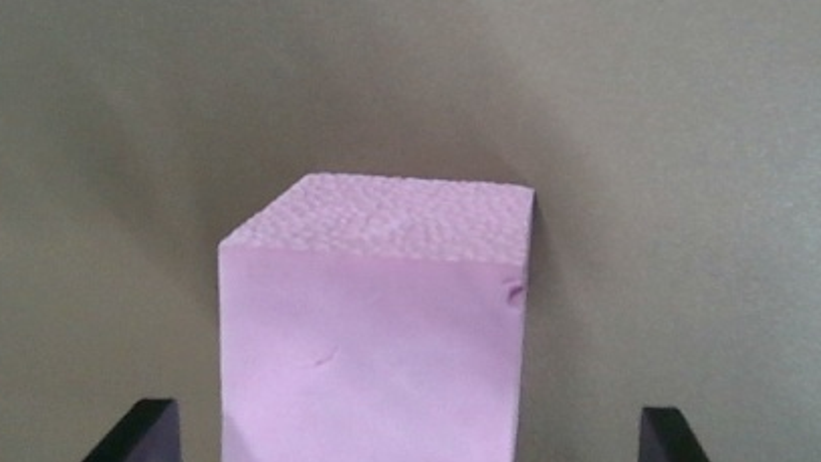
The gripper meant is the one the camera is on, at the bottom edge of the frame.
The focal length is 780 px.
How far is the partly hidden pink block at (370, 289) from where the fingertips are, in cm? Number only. 4
